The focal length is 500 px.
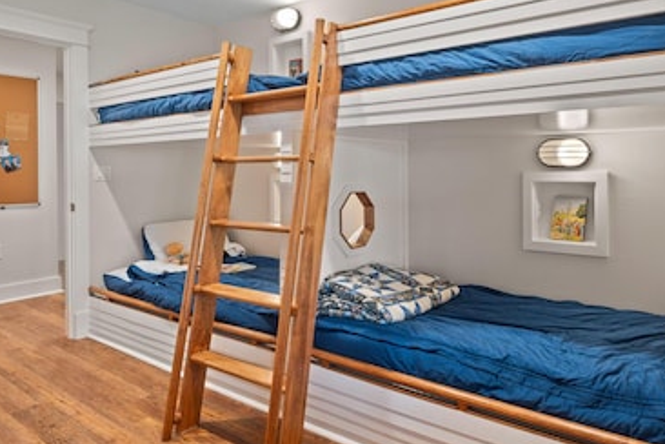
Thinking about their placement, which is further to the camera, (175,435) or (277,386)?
(175,435)

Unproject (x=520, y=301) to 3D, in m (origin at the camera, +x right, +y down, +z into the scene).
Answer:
(1.02, 0.42, 2.64)

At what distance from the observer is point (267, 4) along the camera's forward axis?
385cm

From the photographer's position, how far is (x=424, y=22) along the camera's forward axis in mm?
1786

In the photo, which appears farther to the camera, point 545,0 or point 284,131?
point 284,131

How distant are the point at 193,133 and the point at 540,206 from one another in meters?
2.01

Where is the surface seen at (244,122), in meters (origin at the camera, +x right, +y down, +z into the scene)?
(-0.42, -0.50, 2.49)

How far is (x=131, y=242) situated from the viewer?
412 cm

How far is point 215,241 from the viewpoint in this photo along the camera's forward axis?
2.37 metres

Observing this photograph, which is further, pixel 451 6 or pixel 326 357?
pixel 326 357

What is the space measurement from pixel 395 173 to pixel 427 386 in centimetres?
156

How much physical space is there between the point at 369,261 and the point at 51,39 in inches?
104

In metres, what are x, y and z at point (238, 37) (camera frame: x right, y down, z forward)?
(-0.79, -1.61, 4.30)

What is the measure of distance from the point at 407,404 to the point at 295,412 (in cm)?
43

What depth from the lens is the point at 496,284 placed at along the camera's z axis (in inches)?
116

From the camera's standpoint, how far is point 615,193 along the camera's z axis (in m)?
2.48

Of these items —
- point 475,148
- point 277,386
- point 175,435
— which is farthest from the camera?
point 475,148

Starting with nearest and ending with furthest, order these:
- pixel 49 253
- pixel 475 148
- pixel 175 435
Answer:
pixel 175 435 < pixel 475 148 < pixel 49 253

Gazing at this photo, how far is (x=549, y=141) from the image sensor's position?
105 inches

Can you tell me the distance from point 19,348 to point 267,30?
287 cm

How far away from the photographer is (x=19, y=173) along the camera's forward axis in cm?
496

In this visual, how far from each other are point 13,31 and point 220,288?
8.04 feet

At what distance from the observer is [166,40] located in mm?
4153
